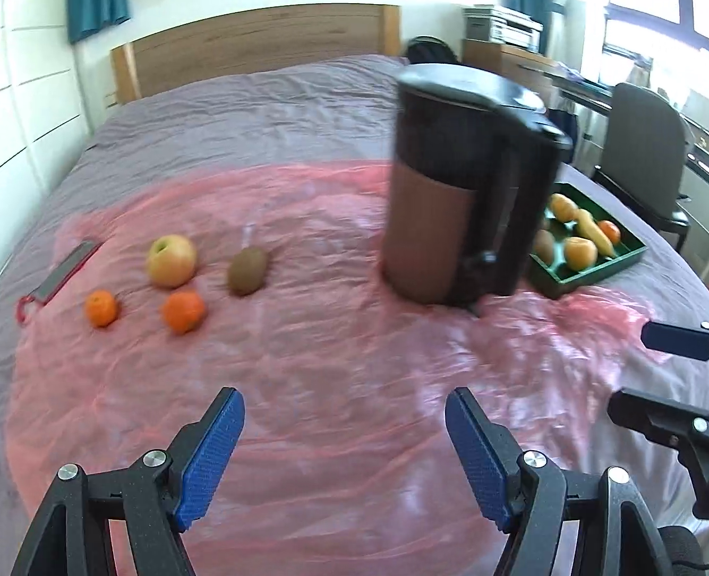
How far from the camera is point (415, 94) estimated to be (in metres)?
0.21

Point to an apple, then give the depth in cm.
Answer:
(171,260), 35.0 cm

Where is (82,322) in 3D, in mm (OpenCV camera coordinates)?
(-352, 39, 312)

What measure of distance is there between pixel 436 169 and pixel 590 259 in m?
0.28

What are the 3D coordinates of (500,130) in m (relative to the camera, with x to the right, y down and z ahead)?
(0.099, -0.107, 0.187)

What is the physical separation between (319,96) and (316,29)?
682mm

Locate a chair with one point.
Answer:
(647,160)

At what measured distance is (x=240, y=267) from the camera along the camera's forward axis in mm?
357

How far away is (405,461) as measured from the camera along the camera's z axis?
21.4 cm

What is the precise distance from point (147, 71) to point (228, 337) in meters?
1.73

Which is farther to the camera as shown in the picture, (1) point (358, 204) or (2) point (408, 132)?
(1) point (358, 204)

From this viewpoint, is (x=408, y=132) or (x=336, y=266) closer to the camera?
(x=408, y=132)

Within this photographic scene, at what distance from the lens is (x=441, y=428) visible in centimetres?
23.4

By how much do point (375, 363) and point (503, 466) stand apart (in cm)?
21.2

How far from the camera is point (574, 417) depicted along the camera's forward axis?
0.740ft

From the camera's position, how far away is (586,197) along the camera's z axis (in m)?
0.51

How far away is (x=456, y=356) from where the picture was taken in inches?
11.30

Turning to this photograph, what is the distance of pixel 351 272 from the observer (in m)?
0.38

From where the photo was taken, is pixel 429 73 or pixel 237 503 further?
pixel 429 73

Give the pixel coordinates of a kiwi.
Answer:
(247, 271)

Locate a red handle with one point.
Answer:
(22, 309)
